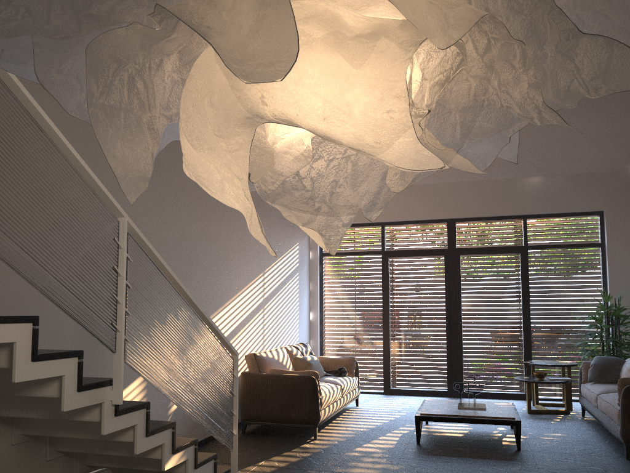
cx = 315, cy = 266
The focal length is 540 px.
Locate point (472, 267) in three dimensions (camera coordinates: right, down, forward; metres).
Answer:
(2.59, 0.02, 8.94)

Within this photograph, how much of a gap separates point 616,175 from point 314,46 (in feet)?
29.4

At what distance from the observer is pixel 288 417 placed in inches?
234

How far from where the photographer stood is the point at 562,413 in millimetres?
7331

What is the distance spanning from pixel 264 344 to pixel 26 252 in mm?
5256

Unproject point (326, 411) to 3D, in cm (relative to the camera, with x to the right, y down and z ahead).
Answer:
(13, 165, 621)

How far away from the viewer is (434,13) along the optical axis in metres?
0.66

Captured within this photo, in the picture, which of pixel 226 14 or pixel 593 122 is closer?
pixel 226 14

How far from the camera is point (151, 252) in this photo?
126 inches

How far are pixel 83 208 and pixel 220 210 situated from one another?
11.8 ft

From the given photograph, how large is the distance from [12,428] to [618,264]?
810 centimetres

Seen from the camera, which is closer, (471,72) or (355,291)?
(471,72)

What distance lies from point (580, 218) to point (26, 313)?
793cm

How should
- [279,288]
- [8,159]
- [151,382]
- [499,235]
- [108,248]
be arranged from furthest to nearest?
[499,235], [279,288], [151,382], [108,248], [8,159]

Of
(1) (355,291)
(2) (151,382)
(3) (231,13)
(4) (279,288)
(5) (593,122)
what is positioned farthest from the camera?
(1) (355,291)

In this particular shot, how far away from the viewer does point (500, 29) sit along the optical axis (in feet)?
2.37

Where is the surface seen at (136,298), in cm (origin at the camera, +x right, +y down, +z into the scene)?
(-100, 18, 304)

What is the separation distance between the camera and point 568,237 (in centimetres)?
857

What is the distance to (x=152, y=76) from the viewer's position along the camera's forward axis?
826 mm

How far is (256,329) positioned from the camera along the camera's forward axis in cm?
715

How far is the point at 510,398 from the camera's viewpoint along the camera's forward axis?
8.56 meters

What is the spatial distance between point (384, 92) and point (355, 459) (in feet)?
15.9

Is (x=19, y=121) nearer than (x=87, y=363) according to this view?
Yes
